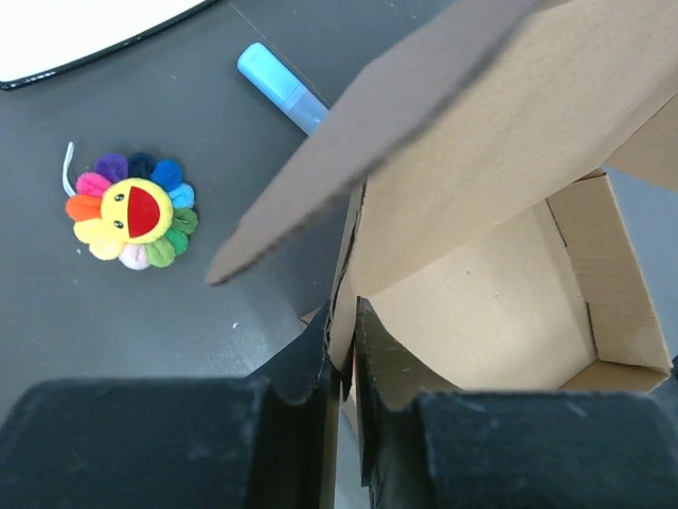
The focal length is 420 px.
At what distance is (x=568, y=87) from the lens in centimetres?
15.6

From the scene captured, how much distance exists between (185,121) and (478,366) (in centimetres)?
29.9

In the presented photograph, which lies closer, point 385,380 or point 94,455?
point 94,455

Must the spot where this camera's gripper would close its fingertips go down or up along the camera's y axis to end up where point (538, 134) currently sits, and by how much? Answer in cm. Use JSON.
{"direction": "up", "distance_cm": 7.2}

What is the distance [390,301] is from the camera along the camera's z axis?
0.32 m

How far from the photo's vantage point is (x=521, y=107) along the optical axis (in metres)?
0.15

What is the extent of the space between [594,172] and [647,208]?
0.510 ft

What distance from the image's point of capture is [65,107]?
0.25 meters

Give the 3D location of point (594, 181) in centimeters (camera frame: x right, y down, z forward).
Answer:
(20.5, -6.0, 33.5)

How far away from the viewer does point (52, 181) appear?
0.25 meters

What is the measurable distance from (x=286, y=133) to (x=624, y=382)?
359mm

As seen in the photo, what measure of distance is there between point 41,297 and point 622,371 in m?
0.46

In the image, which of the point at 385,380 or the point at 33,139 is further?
the point at 33,139

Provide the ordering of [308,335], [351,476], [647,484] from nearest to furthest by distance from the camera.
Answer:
[647,484], [308,335], [351,476]

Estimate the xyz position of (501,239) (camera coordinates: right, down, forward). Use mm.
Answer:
(138, -14, 362)

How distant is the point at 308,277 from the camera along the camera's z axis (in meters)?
0.30

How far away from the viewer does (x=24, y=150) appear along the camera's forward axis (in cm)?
24.2

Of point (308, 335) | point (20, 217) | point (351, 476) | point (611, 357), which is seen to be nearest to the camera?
point (308, 335)

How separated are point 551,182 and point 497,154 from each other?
13.1cm

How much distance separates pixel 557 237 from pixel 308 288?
245 millimetres

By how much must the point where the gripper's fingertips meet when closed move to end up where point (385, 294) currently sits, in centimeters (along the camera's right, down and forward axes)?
(3.1, 1.1, 17.3)

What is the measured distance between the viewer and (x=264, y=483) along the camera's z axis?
1.49 inches

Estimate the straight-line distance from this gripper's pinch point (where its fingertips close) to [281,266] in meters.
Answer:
0.15

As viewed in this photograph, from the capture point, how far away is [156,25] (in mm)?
253

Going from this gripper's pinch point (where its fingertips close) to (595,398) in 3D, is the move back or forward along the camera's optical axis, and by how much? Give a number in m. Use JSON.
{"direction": "back", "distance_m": 0.116}

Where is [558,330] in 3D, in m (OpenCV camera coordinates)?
(0.202, 0.071, 0.386)

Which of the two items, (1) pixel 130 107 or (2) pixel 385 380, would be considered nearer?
(2) pixel 385 380
